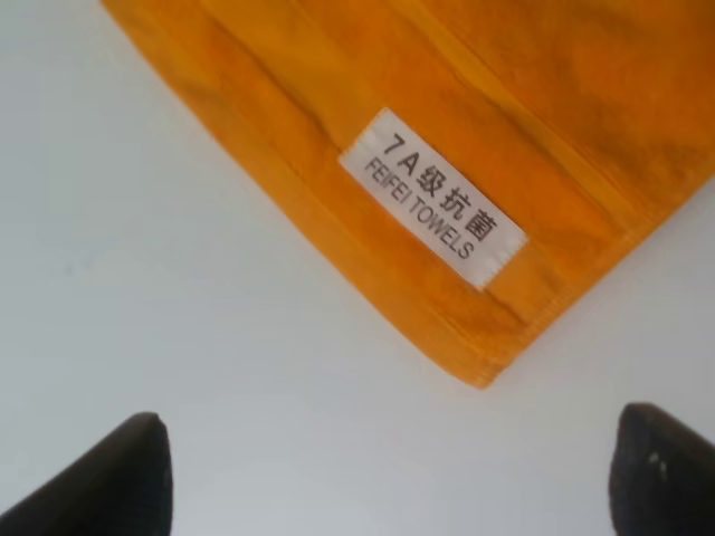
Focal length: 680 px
As far as I can tell, the spot at (373, 477) is 272 millimeters from the camera.
The spot at (289, 486) sits 280 millimeters from the camera.
The depth of the spot at (241, 76) is 295 millimeters.
The depth at the spot at (575, 245) is 271 millimeters.
The camera's distance to the spot at (259, 91) comes out to 293 millimeters.
The actual distance between the spot at (572, 114) and the spot at (256, 248) is close to 139 millimeters.
